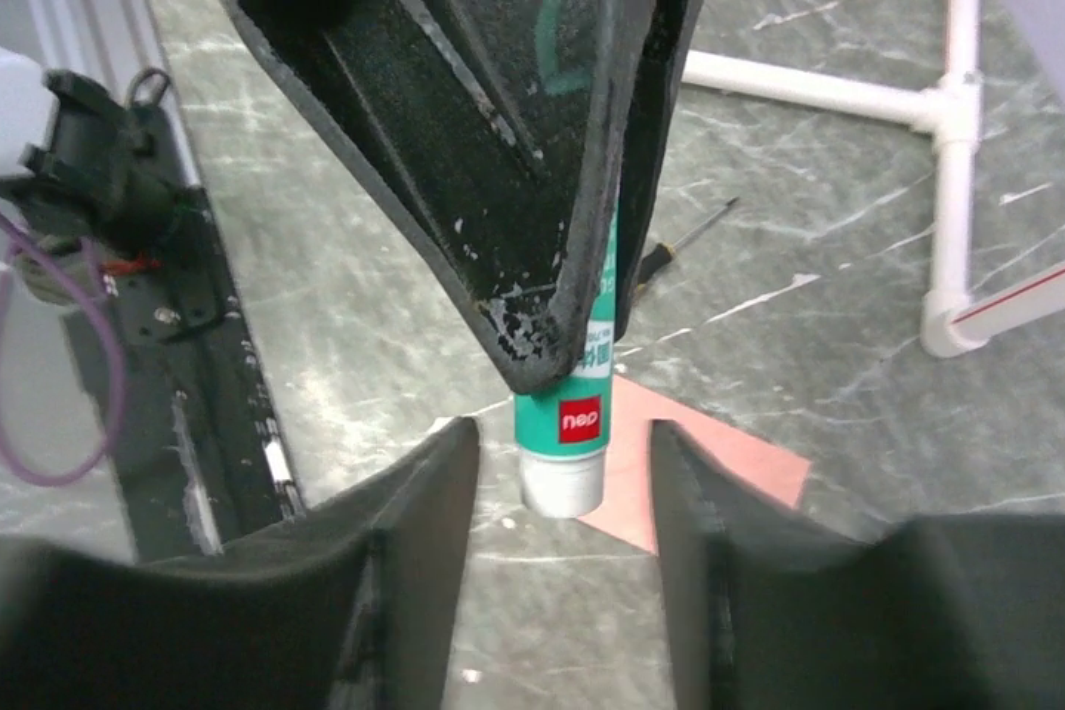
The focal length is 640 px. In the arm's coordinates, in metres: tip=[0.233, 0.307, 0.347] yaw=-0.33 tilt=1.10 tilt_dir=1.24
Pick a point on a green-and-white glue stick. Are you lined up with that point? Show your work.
Green-and-white glue stick: pixel (565, 429)
Where the gripper would land, going straight down: (565, 432)
Offset right in the picture ≈ 0.001 m
Offset up in the picture ≈ -0.002 m
Picture right, in the arm's axes = (cos(yaw), sin(yaw)) = (cos(-0.33), sin(-0.33)) = (0.946, -0.324)
Picture up, in the arm's axes = (-sin(yaw), cos(yaw)) = (0.324, 0.946)
Move = offset right · picture right + offset up · picture up = 0.001 · (0.946, -0.324) + (-0.002) · (0.324, 0.946) = (0.000, -0.002) m
Goal = tip + move = (0.233, 0.307) + (0.000, -0.002) = (0.233, 0.305) m
Distance to move = √(0.000² + (-0.002)²) = 0.002 m
Lined up (within 0.02 m)? 0.002 < 0.02, so yes
